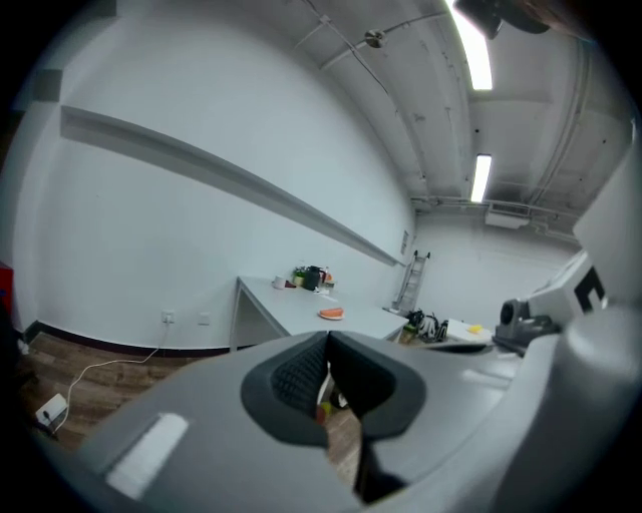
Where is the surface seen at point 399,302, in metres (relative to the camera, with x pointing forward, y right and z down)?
(3.785, 1.968, 1.226)

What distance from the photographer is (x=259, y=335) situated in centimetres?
122.7

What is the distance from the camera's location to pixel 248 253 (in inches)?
43.49

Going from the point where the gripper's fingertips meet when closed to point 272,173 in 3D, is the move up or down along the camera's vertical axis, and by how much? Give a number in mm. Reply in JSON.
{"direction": "up", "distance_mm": 659}

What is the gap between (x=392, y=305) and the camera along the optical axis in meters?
3.824

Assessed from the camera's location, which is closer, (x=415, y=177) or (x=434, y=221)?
(x=415, y=177)

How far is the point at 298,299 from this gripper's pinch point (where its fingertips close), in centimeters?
91.1

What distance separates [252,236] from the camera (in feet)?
3.634

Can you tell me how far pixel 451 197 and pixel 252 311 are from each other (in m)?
3.991

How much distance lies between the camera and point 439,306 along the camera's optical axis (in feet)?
10.250

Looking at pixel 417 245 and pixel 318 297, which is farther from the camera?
pixel 417 245

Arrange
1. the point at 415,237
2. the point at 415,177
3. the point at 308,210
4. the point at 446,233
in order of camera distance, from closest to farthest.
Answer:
1. the point at 308,210
2. the point at 415,177
3. the point at 446,233
4. the point at 415,237

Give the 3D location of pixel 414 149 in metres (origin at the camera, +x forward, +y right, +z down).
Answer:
(1.837, 1.338, -1.636)

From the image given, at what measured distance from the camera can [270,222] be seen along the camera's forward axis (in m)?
1.198

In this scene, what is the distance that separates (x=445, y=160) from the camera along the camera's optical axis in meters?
2.008

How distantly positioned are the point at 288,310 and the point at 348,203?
1332 millimetres

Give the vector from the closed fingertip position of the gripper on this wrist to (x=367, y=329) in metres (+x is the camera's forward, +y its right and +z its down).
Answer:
(0.634, 0.208, 0.330)

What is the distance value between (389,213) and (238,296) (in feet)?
8.294

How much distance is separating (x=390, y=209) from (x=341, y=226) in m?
1.337

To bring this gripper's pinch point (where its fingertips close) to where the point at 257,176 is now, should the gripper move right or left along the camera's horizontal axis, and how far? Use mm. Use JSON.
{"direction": "left", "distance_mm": 493}

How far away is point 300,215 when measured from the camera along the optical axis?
1400mm

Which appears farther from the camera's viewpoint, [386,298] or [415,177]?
[386,298]

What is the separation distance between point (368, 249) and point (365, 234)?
1.629 feet

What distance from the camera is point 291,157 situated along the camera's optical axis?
1.064 m

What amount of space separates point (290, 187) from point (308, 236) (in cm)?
53.2

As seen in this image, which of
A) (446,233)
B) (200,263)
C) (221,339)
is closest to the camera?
(200,263)

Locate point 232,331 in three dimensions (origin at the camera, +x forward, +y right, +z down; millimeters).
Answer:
(1049, -771, 608)
